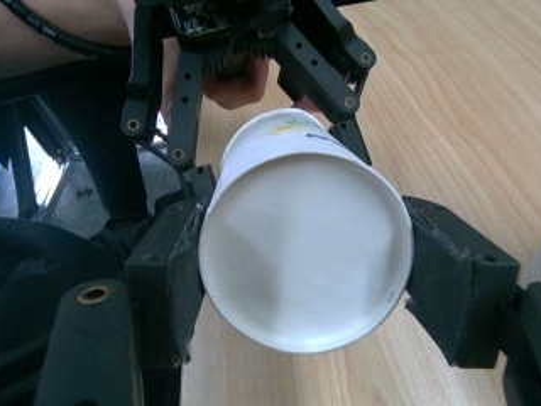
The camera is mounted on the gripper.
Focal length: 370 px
[request] Does the point at (x=360, y=83) lie farther from the camera than the point at (x=369, y=29)? (Y/N)
[reply] N
[request] Report the depth value at the point at (x=97, y=205). Round it. Reply in plain English.
[reply] Measured from the camera, the point at (x=97, y=205) is 1.22 m away.
[request] Camera-wise, the point at (x=366, y=53) or the point at (x=384, y=263), which is closer? Reply in plain English.
[reply] Measured from the camera, the closer of the point at (x=366, y=53) and the point at (x=384, y=263) is the point at (x=384, y=263).
